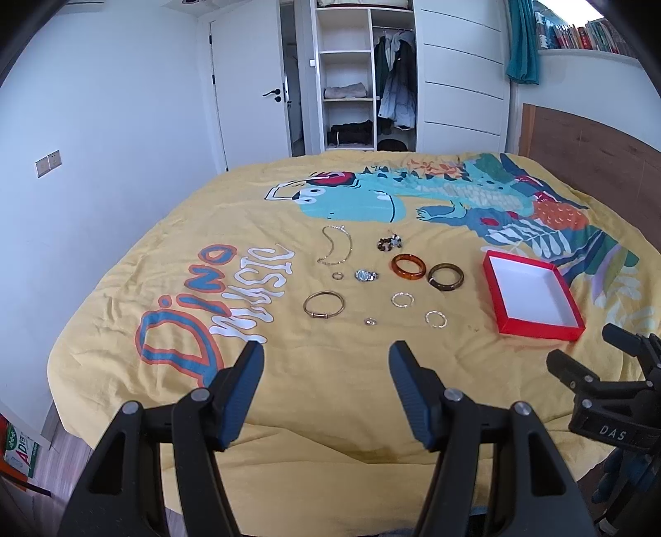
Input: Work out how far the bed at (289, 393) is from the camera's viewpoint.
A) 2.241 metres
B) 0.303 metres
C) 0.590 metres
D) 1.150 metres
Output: B)
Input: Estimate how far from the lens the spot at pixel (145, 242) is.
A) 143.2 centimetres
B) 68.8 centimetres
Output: B)
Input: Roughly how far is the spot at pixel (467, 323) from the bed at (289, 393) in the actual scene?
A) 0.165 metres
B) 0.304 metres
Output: B)
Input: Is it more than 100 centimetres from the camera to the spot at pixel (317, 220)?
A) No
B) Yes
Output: A)
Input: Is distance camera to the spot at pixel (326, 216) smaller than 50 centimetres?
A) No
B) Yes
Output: A)
